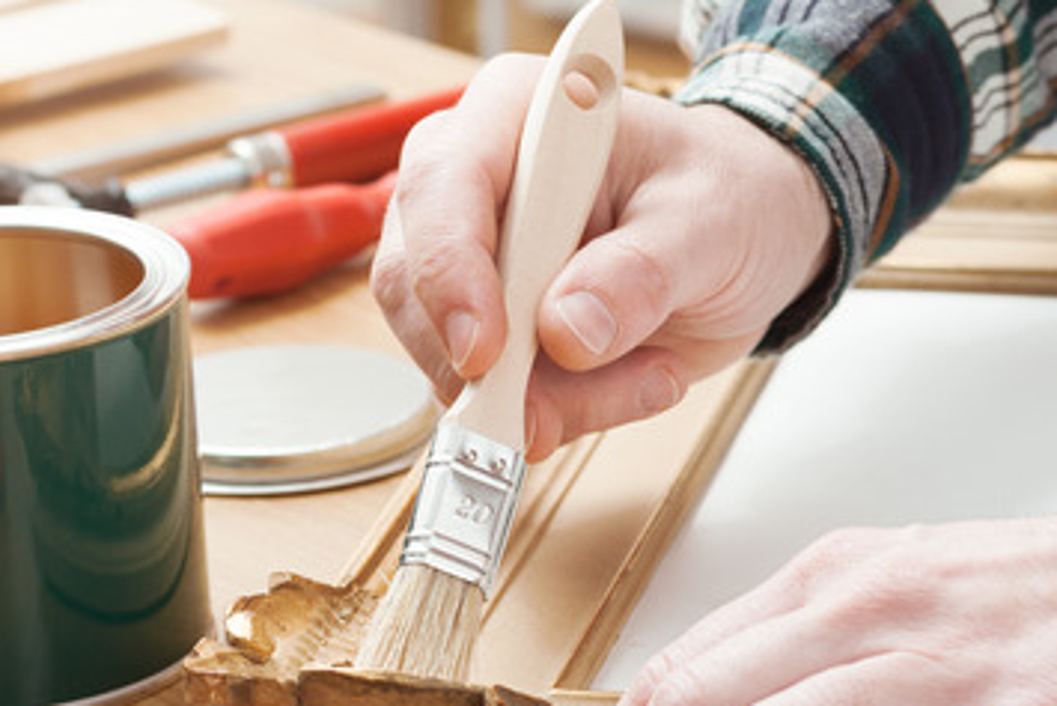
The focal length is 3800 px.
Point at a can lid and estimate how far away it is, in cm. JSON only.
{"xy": [308, 418], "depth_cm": 122.9}
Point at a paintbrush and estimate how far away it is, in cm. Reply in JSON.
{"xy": [501, 397], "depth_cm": 107.1}
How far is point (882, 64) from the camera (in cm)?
125.6
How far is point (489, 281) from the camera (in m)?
1.073
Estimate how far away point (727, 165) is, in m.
1.190
